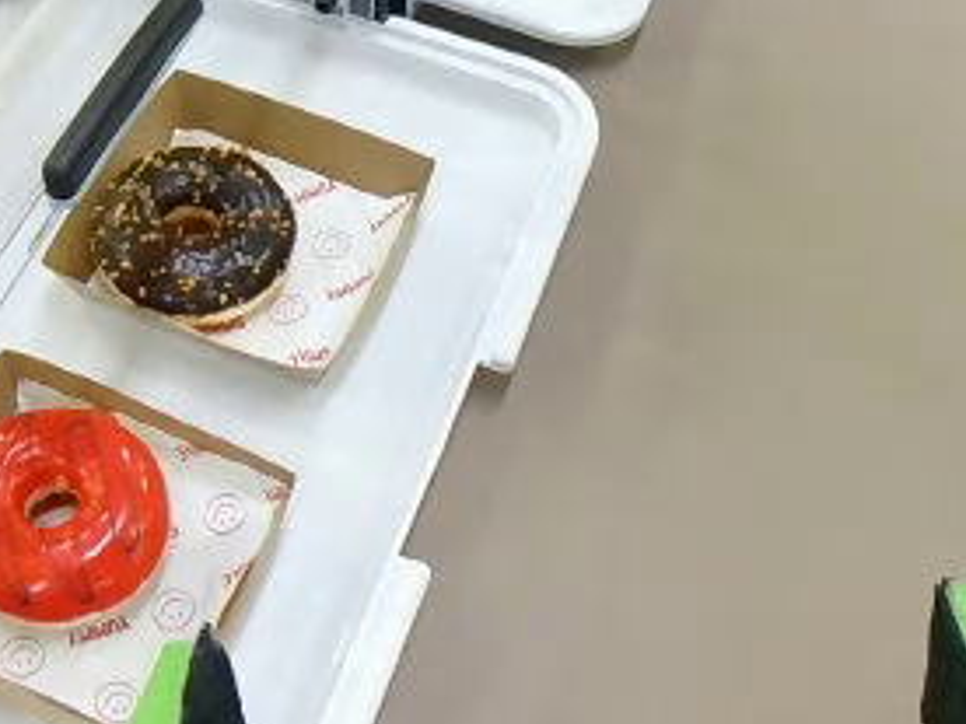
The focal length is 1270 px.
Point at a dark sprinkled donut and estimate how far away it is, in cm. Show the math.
Position in the image: (197, 222)
Edge pixels: (96, 237), (295, 237)
Size in the image = 295 - 96 = 199 px
Actual size: about 9.2 cm
Distance = focal length * actual size / size in the image = 1270 * 9.2 / 199 = 58.7 cm
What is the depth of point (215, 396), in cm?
54.1
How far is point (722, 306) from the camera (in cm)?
61.4
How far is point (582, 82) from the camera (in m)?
0.687
